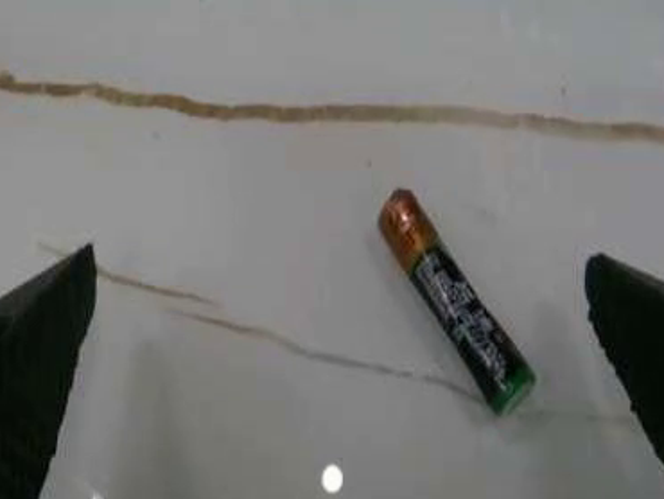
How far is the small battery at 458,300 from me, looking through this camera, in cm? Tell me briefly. The camera is 12.9 cm from the small battery at 458,300.
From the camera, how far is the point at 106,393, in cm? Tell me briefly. I'd estimate 12.8 cm.
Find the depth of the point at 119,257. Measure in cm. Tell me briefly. The point at 119,257 sits about 14.5 cm away.
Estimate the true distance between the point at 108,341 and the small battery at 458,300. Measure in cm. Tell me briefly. roughly 8.1 cm
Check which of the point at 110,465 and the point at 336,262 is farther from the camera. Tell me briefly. The point at 336,262 is further away.
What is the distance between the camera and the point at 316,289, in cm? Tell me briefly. Roughly 13.9 cm from the viewpoint.
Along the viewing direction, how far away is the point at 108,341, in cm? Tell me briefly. I'd say 13.4 cm.
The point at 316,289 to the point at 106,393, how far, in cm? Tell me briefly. About 5.2 cm, straight-line.
